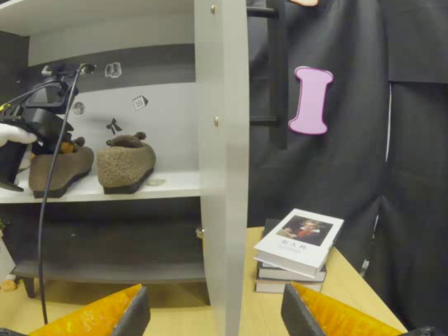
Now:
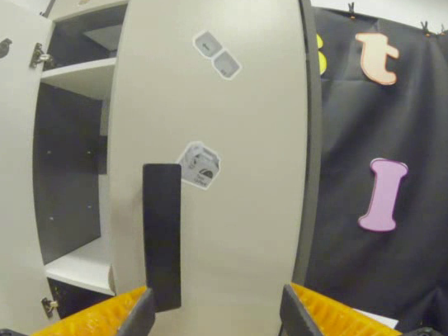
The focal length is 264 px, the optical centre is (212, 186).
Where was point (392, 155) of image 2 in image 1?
[316, 64]
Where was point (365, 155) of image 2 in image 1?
[289, 64]
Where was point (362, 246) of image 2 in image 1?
[295, 149]
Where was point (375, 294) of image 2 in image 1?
[319, 200]
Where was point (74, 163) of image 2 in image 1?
[5, 92]
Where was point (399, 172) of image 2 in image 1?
[325, 79]
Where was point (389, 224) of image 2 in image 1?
[320, 127]
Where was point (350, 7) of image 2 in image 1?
out of view
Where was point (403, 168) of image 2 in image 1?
[328, 75]
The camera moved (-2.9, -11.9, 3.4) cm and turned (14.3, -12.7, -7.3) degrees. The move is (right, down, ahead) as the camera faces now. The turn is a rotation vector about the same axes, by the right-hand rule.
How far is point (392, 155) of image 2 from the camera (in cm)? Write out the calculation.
In image 1: (316, 64)
Lens distortion: too large to triangulate
Depth ≈ 82.1 cm
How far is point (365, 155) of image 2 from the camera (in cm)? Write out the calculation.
In image 1: (289, 64)
Lens distortion: too large to triangulate
Depth ≈ 84.9 cm
